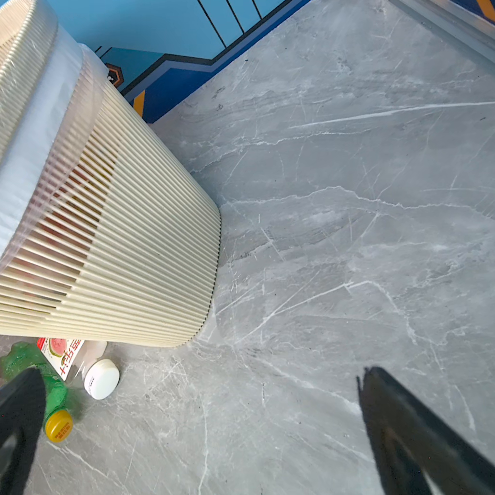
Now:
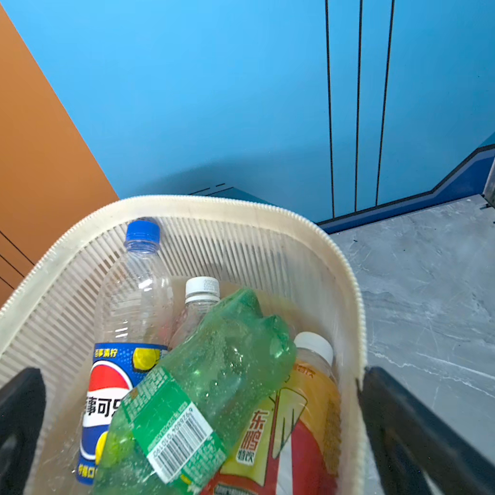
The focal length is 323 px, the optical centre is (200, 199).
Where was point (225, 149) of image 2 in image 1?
[79, 7]
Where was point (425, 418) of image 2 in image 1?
on the gripper
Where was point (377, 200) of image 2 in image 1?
[260, 13]
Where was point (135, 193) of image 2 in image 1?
hidden
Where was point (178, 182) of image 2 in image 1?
hidden
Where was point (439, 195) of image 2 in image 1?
out of view
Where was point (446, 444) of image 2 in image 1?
on the gripper
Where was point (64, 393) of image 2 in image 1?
out of view
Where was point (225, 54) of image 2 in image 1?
out of view
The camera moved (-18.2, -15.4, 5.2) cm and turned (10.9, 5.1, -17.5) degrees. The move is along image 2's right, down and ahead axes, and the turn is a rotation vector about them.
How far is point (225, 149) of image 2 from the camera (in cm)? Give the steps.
Match in image 1: (79, 7)
Lens distortion: small, but non-square pixels can throw off triangulation
Depth by eye ≈ 45.6 cm
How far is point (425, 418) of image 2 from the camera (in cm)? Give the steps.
Match in image 1: it moves with the camera, so can't triangulate
Depth by eye ≈ 7.1 cm
